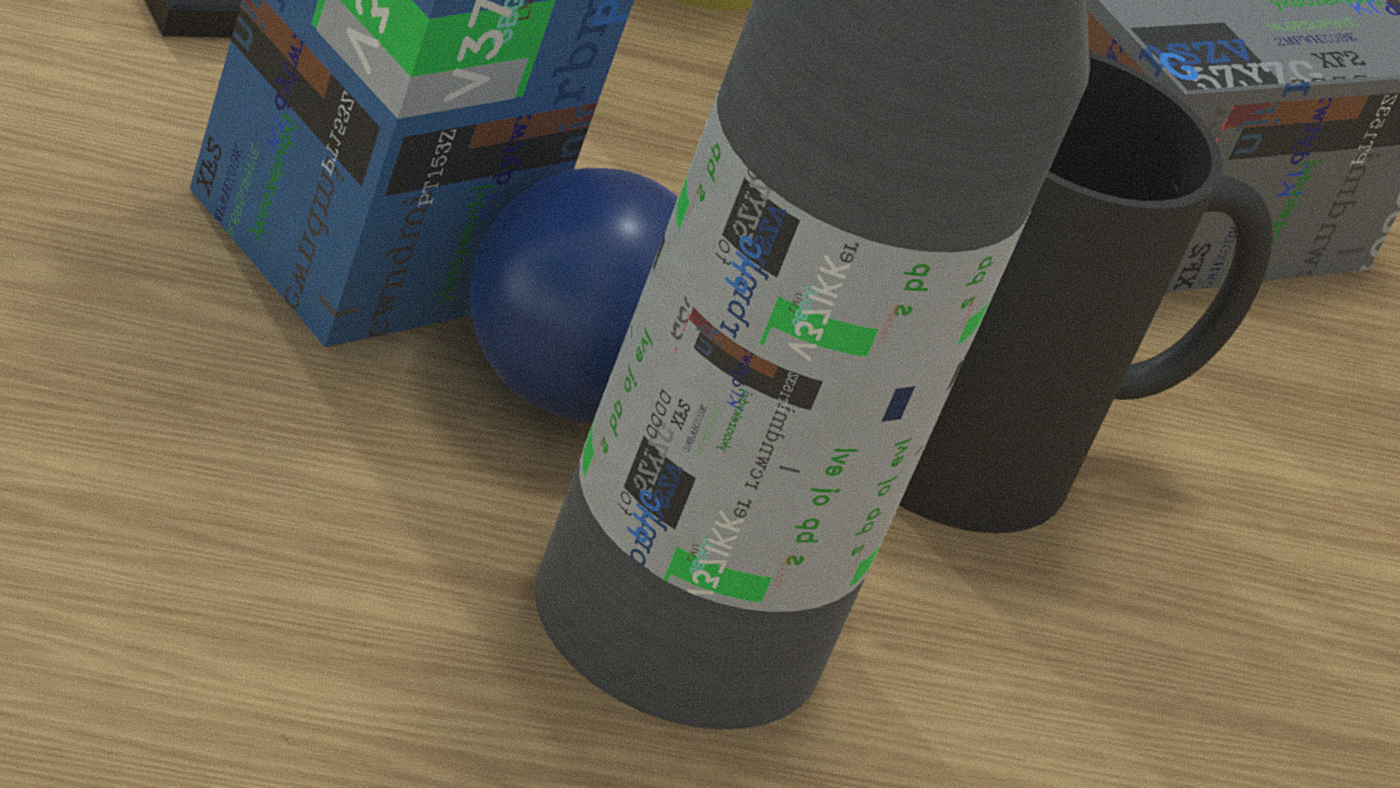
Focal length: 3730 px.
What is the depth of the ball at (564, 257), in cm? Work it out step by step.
True span ~ 6.1 cm
Endpoints: (514, 391), (599, 168)
Span in pixels = sqrt((599 - 514)**2 + (391 - 168)**2) = 239 px
Depth = focal length * true span / span in pixels = 3730 * 6.1 / 239 = 95.2 cm
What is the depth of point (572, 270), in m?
0.944
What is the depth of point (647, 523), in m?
0.880
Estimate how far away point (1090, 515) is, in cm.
102.6
